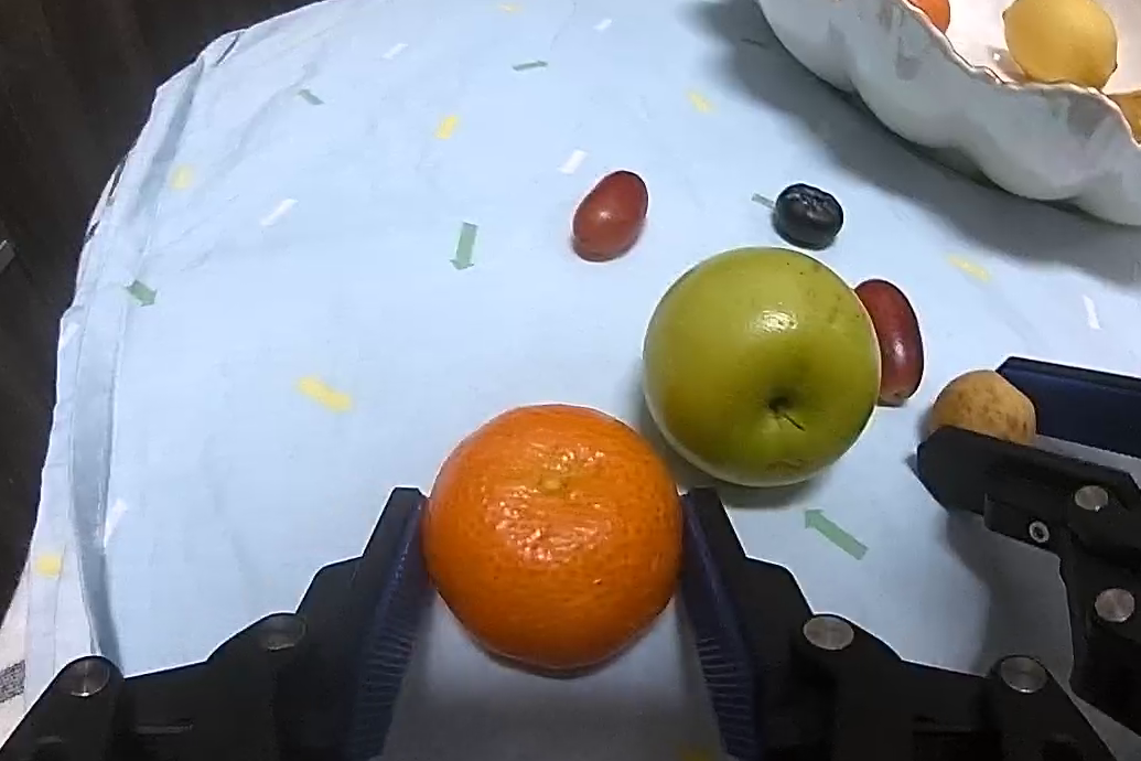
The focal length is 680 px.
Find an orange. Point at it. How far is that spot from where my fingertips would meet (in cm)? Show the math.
Where the fingertips would meet: pixel (551, 511), depth ≈ 13.1 cm
Orange: pixel (557, 511), depth ≈ 9.8 cm
Forward = object depth − fingertip depth = 9.8 − 13.1 = -3.3 cm
Right of the fingertips ≈ 0.1 cm
Down from the fingertips ≈ -0.9 cm
Total distance = √(forward² + right² + down²) = √((-3.3)² + 0.1² + (-0.9)²) = 3.4 cm
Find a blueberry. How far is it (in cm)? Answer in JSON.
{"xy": [808, 217], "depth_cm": 18.7}
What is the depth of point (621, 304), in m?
0.175
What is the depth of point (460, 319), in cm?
17.1
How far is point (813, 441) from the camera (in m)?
0.119
